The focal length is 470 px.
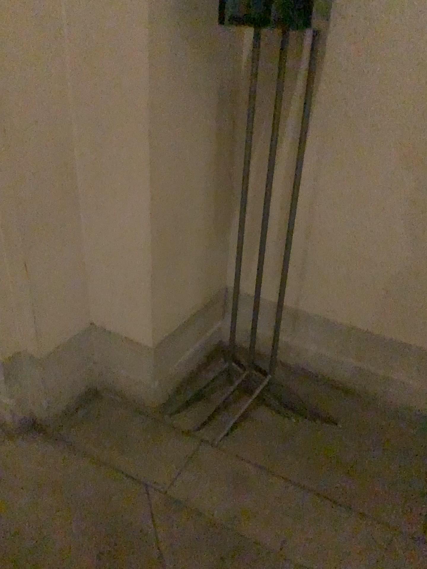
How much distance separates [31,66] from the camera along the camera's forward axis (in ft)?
4.35

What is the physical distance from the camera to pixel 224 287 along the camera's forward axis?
2.20m

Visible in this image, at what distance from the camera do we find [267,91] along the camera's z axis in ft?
5.15

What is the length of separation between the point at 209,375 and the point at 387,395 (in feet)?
2.54

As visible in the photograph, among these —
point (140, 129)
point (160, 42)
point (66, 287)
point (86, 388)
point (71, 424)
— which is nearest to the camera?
point (160, 42)

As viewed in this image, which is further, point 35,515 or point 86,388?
point 86,388

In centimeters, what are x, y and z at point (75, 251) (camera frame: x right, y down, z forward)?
(-50, -10, 173)

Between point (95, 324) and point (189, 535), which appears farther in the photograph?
point (95, 324)

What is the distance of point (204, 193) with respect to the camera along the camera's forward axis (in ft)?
6.03

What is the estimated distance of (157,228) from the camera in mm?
1598

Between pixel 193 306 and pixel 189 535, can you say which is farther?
pixel 193 306

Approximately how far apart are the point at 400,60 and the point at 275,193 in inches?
25.5

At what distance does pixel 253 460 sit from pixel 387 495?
0.47 m

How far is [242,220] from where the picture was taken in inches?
78.2

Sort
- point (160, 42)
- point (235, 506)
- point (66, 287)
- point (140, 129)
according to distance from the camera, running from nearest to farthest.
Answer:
1. point (160, 42)
2. point (140, 129)
3. point (235, 506)
4. point (66, 287)

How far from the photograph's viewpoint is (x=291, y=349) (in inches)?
86.1

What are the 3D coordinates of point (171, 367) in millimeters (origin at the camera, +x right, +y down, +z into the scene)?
(-174, 372, 1979)

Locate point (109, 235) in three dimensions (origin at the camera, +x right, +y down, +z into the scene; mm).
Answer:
(-365, -151, 1661)

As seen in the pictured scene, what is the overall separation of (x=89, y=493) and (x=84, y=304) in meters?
0.69

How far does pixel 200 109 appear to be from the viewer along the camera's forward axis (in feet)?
5.35

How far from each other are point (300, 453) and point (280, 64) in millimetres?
1418

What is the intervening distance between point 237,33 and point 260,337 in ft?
4.16

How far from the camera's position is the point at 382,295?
74.0 inches
